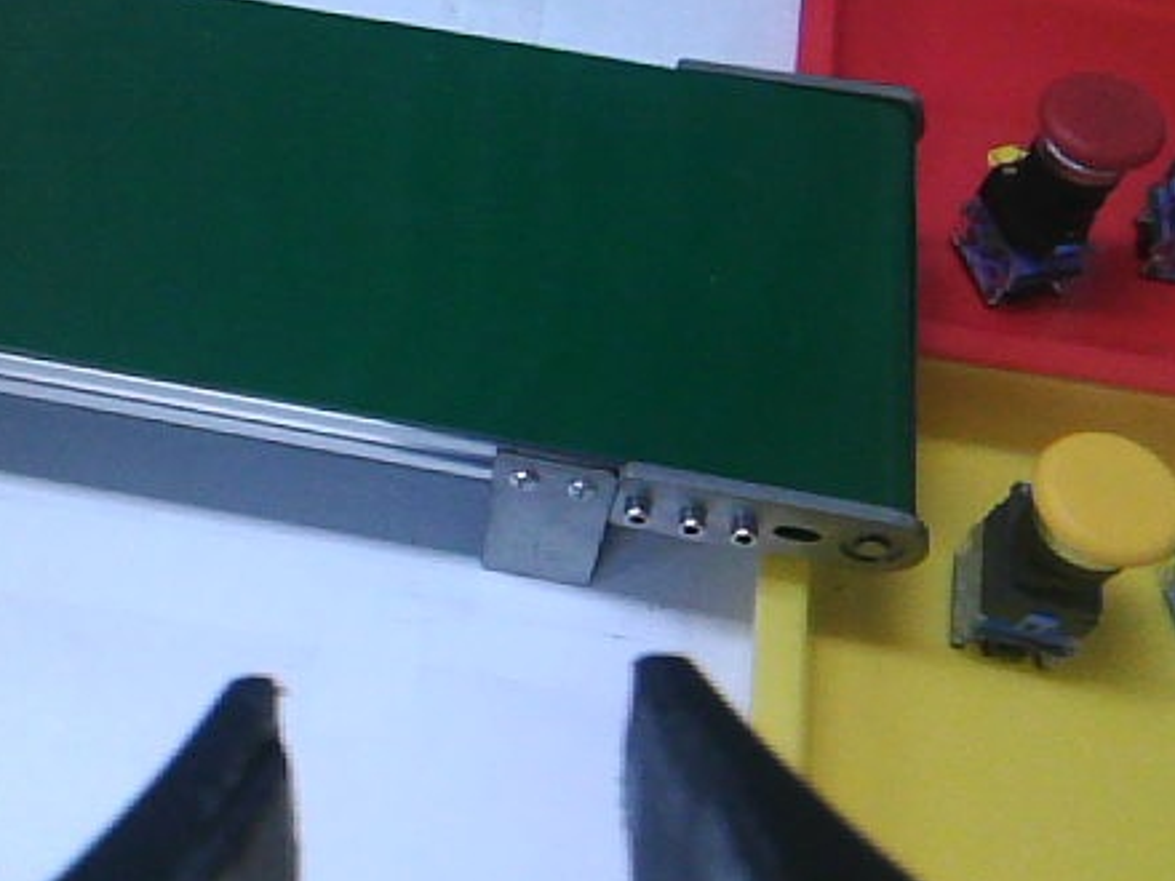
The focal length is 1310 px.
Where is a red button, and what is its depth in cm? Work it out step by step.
Position in the image: (1104, 118)
Edge pixels: (1043, 93), (1157, 151)
Span in the image = √((1157 − 1043)² + (151 − 93)²) = 128 px
Real span ≈ 3.7 cm
Distance = focal length × real span ÷ span in the image = 1310 × 3.7 ÷ 128 = 37.9 cm
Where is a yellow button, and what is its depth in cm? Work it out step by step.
Position in the image: (1109, 503)
Edge pixels: (1108, 433), (1108, 567)
Span in the image = 567 − 433 = 134 px
Real span ≈ 3.6 cm
Distance = focal length × real span ÷ span in the image = 1310 × 3.6 ÷ 134 = 35.2 cm
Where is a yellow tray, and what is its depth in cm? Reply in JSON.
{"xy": [1104, 804], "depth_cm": 36.9}
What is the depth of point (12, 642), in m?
0.385
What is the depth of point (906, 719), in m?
0.381
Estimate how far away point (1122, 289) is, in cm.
47.0
